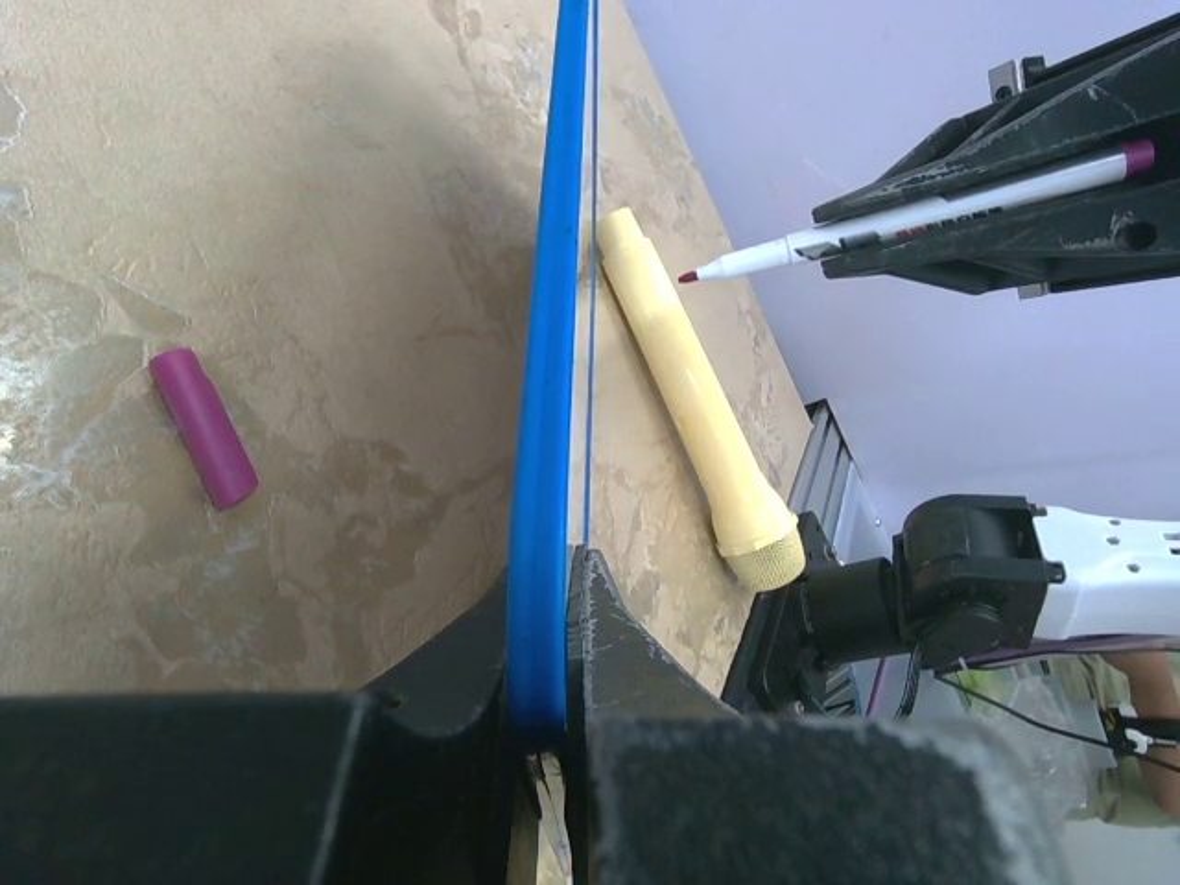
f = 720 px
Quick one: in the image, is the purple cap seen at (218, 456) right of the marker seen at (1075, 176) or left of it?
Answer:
left
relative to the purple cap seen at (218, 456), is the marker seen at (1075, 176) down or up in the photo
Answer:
up
